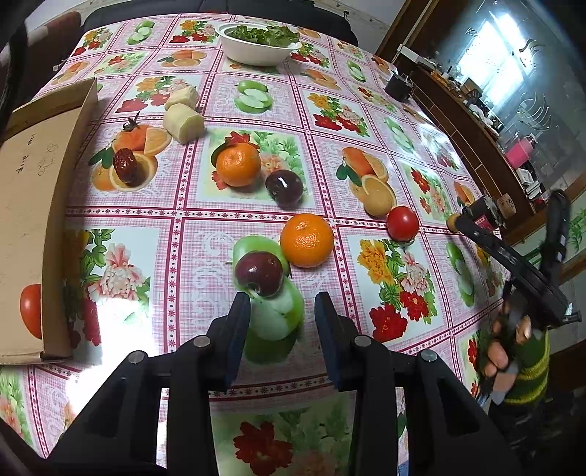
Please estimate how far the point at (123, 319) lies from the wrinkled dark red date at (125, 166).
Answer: About 11.2 cm.
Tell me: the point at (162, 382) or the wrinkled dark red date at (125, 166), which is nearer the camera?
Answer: The point at (162, 382).
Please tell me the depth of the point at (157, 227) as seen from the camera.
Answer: About 14.3 cm.
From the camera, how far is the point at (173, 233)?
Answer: About 14.5 cm.
